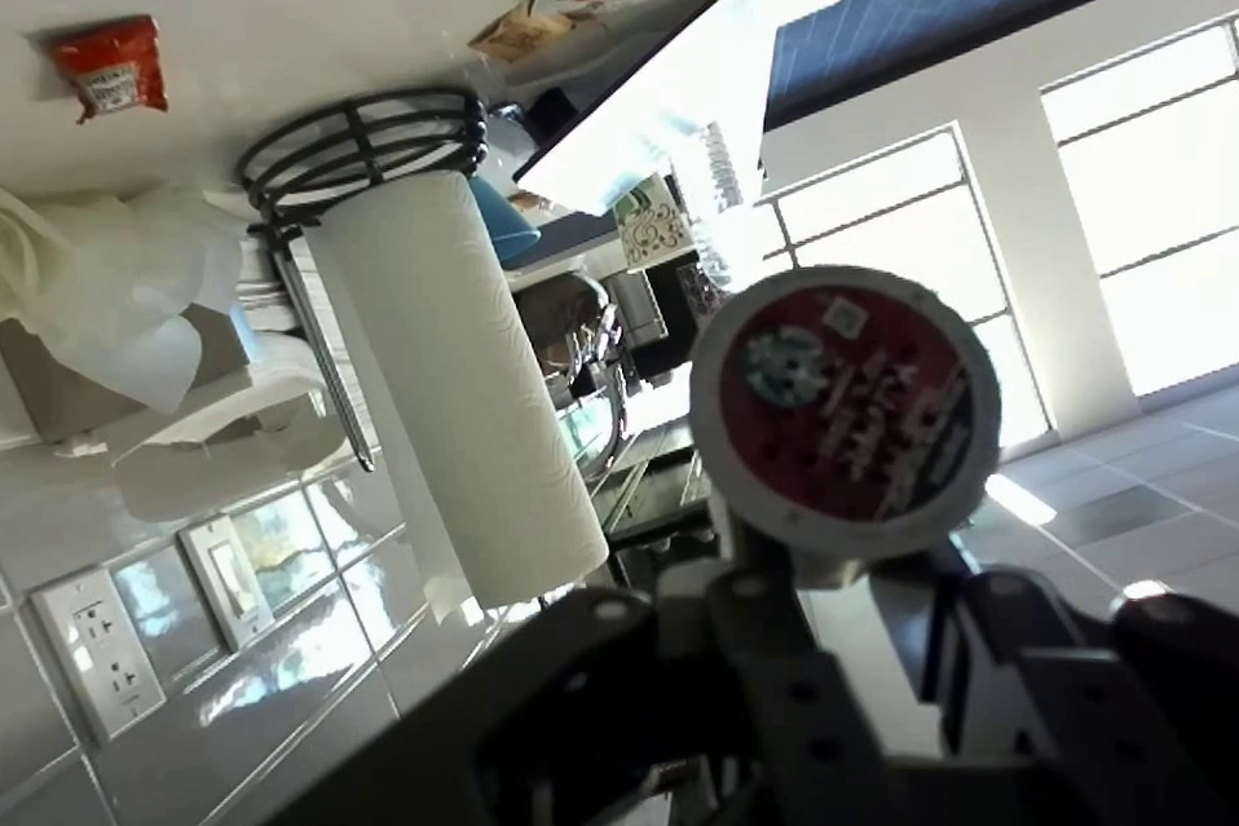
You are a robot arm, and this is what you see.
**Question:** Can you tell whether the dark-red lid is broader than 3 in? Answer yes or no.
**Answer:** No

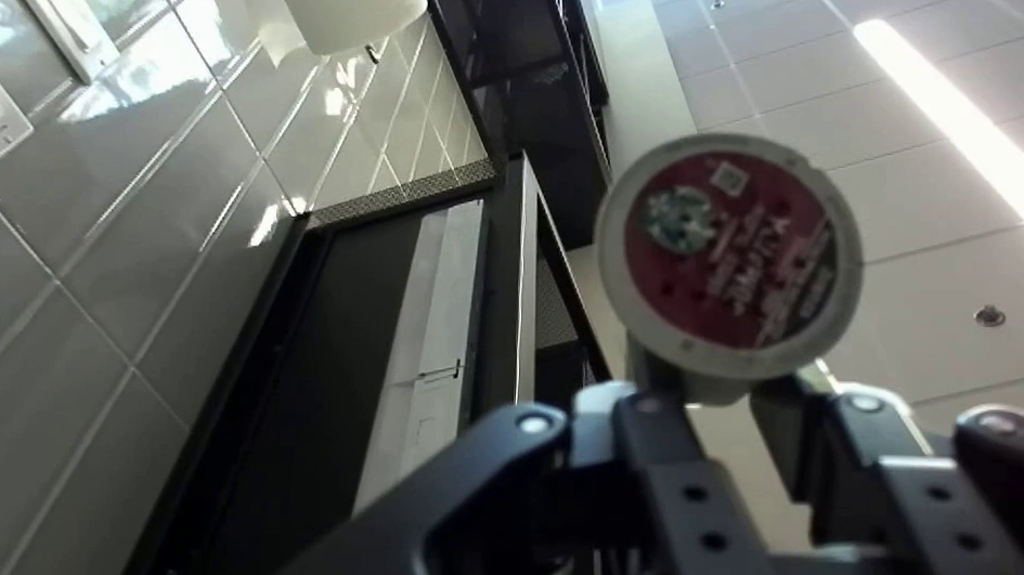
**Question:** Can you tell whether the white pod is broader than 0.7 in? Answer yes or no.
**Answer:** Yes

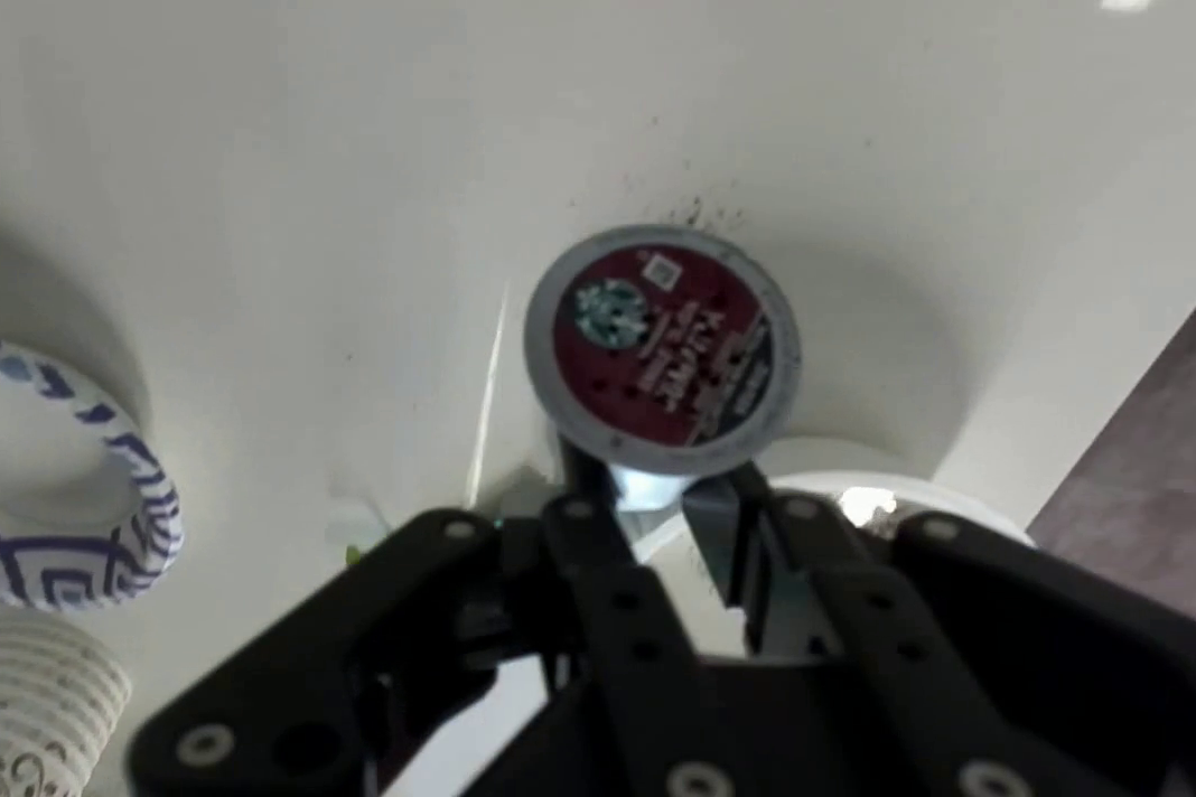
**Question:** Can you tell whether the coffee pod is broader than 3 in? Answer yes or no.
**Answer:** No

